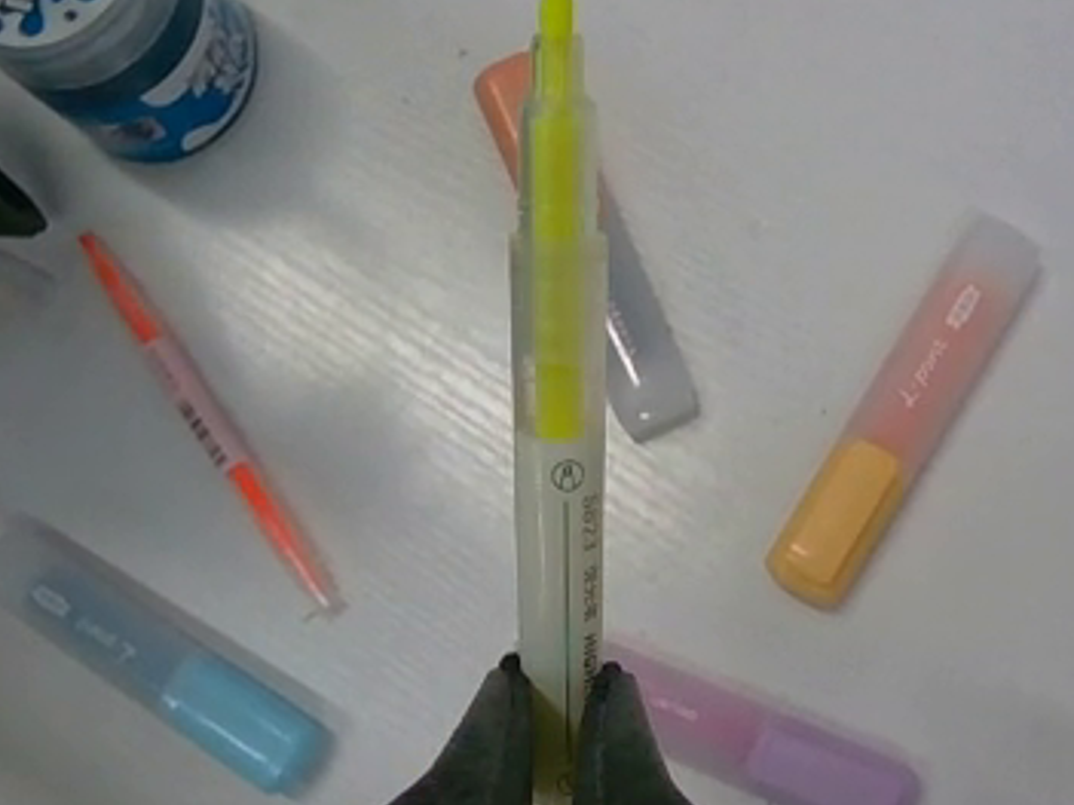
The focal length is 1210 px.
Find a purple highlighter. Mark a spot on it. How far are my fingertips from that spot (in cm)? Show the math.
Where the fingertips would meet: pixel (563, 700), depth ~ 14.9 cm
Purple highlighter: pixel (839, 782), depth ~ 32.4 cm
Ahead = object depth - fingertip depth = 32.4 - 14.9 = 17.5 cm
Right of the fingertips ~ 6.8 cm
Down from the fingertips ~ 4.5 cm
Distance = sqrt(ahead**2 + right**2 + down**2) = sqrt(17.5**2 + 6.8**2 + 4.5**2) = 19.3 cm
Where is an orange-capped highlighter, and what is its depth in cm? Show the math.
Position in the image: (983, 286)
Opposite edges: (796, 592), (1015, 231)
Size in the image = sqrt((1015 - 796)**2 + (592 - 231)**2) = 422 px
Real size ~ 12.1 cm
Distance from the camera = focal length * real size / size in the image = 1210 * 12.1 / 422 = 34.7 cm
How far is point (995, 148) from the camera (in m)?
0.350
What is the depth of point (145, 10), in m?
0.319
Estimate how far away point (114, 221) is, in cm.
38.0
